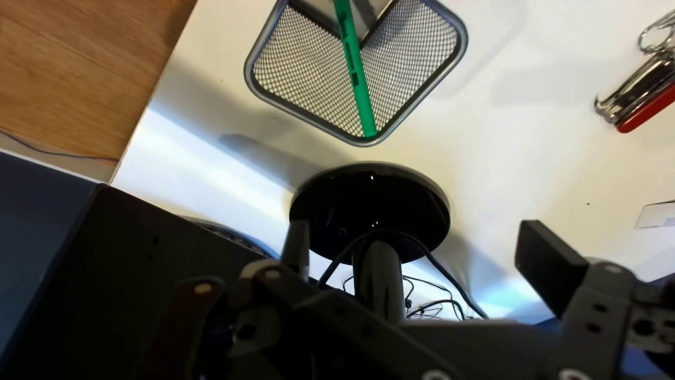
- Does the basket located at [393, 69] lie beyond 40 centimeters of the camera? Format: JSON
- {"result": false}
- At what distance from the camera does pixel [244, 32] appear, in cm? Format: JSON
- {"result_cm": 31.4}
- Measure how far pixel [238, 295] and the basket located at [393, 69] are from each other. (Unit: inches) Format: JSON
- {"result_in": 8.0}
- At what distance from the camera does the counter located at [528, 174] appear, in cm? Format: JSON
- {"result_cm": 44.0}
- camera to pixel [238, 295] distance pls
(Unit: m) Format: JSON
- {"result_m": 0.113}
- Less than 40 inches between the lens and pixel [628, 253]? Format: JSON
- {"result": true}
